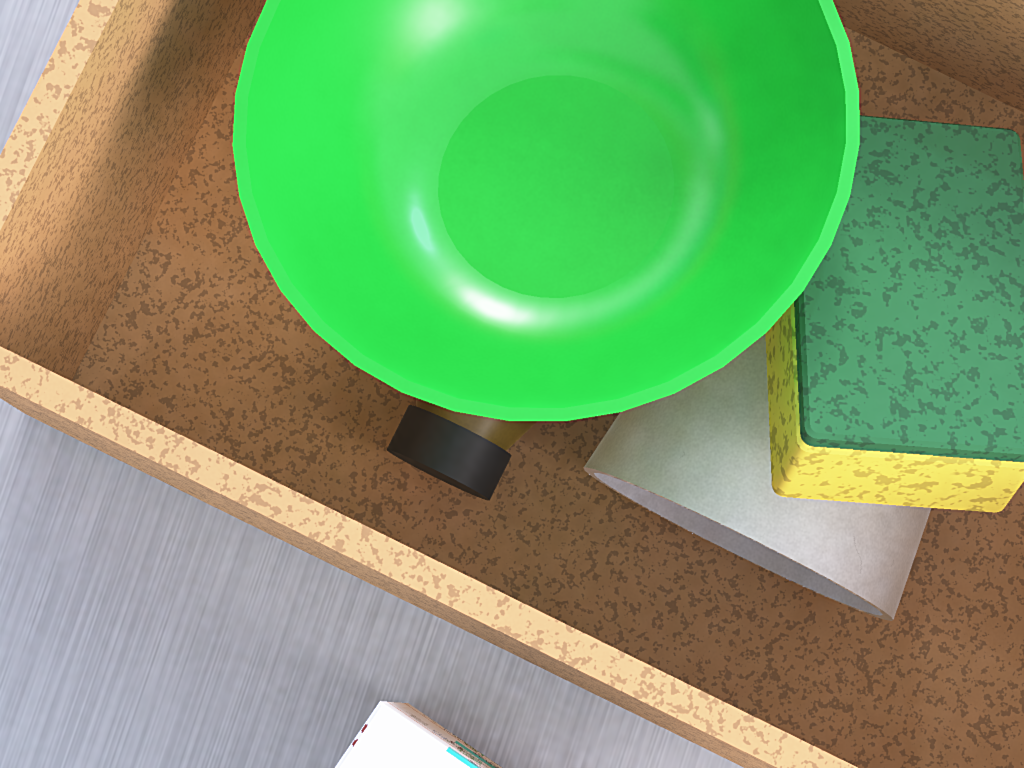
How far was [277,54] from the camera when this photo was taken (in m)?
0.71

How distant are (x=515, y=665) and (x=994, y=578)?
0.427 ft

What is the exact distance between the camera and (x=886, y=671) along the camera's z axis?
82.2 centimetres

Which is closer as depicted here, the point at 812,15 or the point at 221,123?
the point at 812,15

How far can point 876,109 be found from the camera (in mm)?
838

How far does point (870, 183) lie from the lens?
71.8 cm

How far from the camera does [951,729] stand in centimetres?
82.0

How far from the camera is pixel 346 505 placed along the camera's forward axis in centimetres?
82.6

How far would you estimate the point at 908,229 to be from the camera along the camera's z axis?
0.71 meters

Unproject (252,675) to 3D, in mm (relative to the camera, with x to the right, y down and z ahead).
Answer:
(-69, 78, 824)

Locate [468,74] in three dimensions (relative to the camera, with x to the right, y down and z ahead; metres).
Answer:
(-0.010, -0.075, 0.744)

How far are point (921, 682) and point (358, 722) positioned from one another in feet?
0.49

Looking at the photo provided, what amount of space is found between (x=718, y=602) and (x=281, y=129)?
0.19 meters

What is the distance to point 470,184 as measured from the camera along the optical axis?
73.7cm

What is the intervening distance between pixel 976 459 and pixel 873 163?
0.07 meters

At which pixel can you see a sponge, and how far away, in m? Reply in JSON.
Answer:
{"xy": [910, 330], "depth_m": 0.701}

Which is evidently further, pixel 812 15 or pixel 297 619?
pixel 297 619
